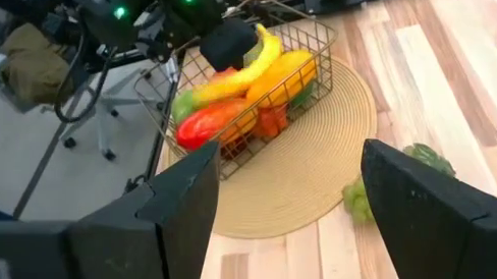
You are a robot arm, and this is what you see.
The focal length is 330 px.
- Sideways, where's the basket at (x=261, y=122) compared to the fingertips, in centimeters?
- It comes to 1.2 centimetres to the left.
- Sideways, where's the yellow banana at (x=224, y=88) compared to the fingertips, in centimeters?
- It comes to 6.8 centimetres to the left.
- Estimate depth: the yellow banana at (x=224, y=88). (Unit: centimeters)
- About 50.7 centimetres.
- Looking down the gripper's axis, how far ahead of the tips is the basket, in centimeters?
- Around 36.2 centimetres to go.
